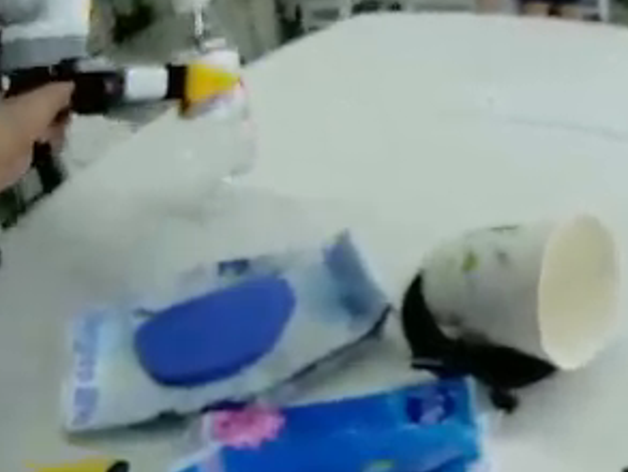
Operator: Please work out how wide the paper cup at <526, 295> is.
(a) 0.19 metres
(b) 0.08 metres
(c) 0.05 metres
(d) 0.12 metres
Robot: c
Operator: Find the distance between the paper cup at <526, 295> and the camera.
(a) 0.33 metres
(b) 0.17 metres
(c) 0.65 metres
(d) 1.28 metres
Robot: b
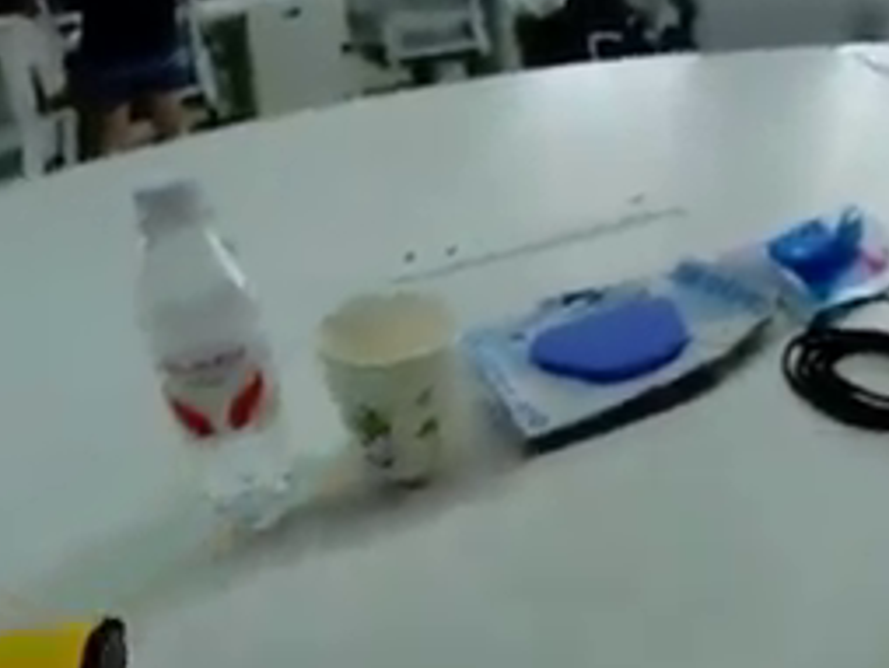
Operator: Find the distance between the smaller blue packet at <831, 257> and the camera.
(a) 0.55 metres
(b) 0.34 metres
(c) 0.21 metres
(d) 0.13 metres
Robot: a
